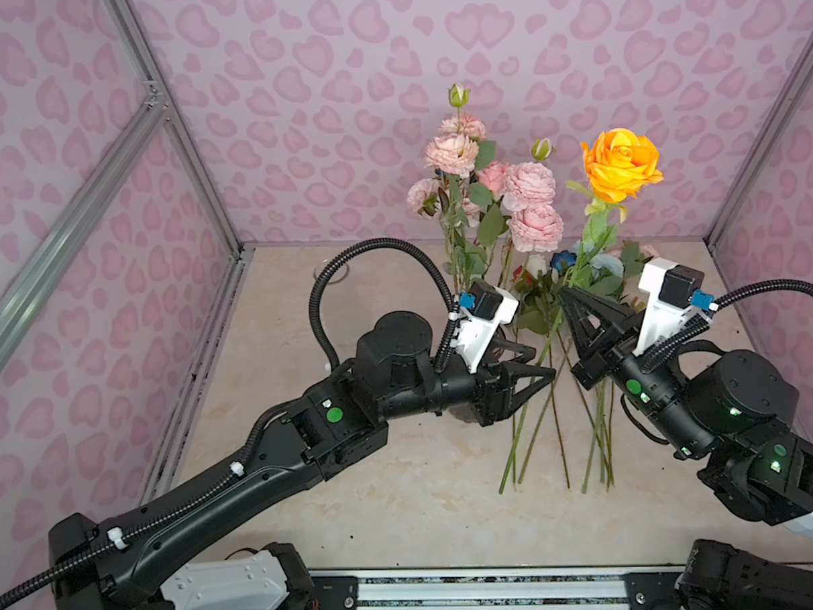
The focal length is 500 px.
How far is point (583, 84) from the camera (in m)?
0.97
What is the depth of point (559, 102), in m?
1.00
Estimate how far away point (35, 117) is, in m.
0.70
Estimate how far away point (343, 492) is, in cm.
86.1
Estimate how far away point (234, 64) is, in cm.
93.2
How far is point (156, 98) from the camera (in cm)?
92.5
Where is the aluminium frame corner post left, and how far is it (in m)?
(133, 33), 0.852 m
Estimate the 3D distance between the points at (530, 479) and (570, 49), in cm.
77.4
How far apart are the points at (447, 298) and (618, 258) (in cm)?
70.8
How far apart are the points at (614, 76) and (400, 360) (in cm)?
77.3
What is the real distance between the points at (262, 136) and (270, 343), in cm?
43.3
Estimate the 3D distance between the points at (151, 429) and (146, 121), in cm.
56.8
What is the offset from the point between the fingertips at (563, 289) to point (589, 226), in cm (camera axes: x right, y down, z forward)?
1.3, -6.4, -5.7
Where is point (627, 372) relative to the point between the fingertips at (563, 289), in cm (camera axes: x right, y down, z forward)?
4.9, 8.2, -6.2
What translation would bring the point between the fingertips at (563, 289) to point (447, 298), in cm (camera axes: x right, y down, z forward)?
-12.9, 0.9, -3.7
